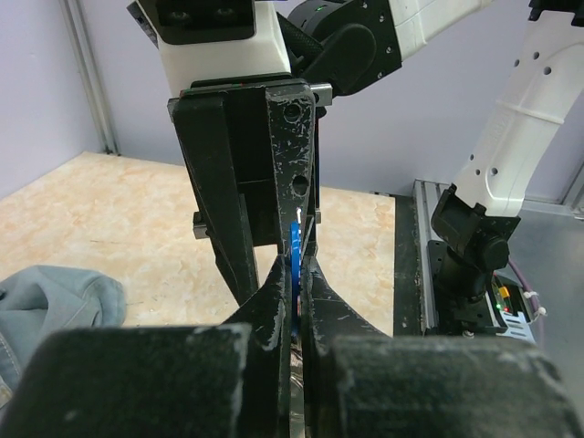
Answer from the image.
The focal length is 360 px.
Tell me the distance between the camera and the spot at (125, 192).
Answer: 68.3 centimeters
Say the depth of the spot at (150, 183).
Answer: 71.3 centimeters
Does the spot at (285, 387) lie farther from the camera than the spot at (452, 285)? Yes or no?
Answer: no
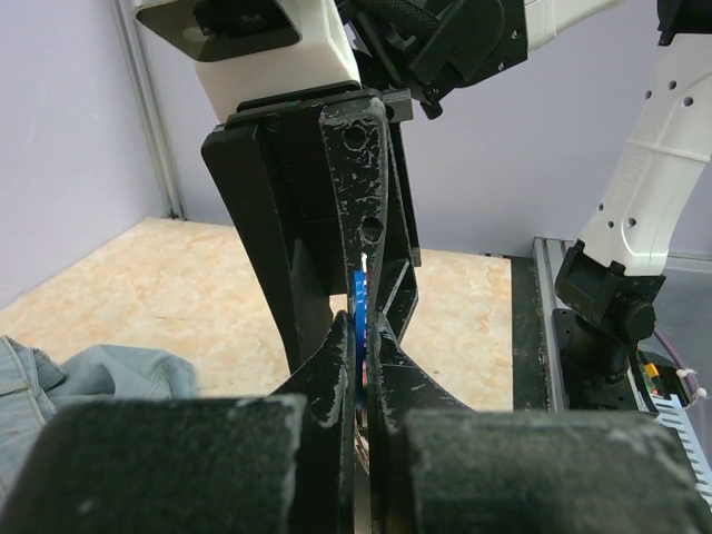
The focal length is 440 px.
Tell me the distance between the camera and the spot at (140, 345).
Answer: 55.1 centimeters
Say the depth of the spot at (594, 186).
Answer: 69.5 centimeters
Does the spot at (522, 399) lie farther from the camera than the spot at (373, 35)? Yes or no?
Answer: yes
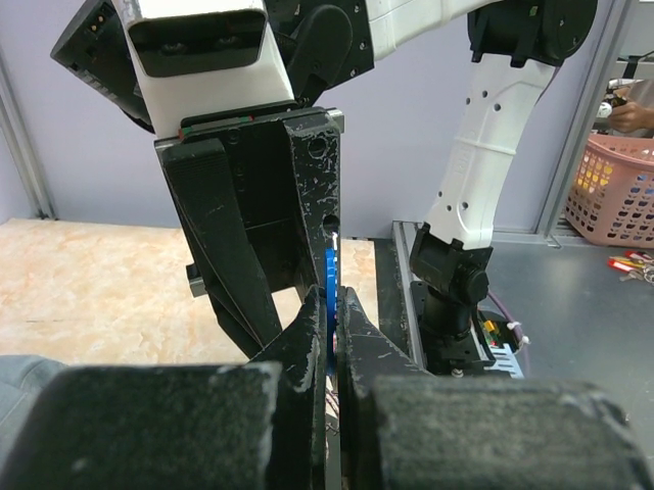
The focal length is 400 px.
Tell me the distance between the camera and the spot at (526, 156).
Answer: 71.9 centimeters
Say the depth of the spot at (535, 181).
Answer: 74.1 centimeters
Does the spot at (223, 205) lie farther from the camera than the spot at (231, 29)? Yes or no?
Answer: yes
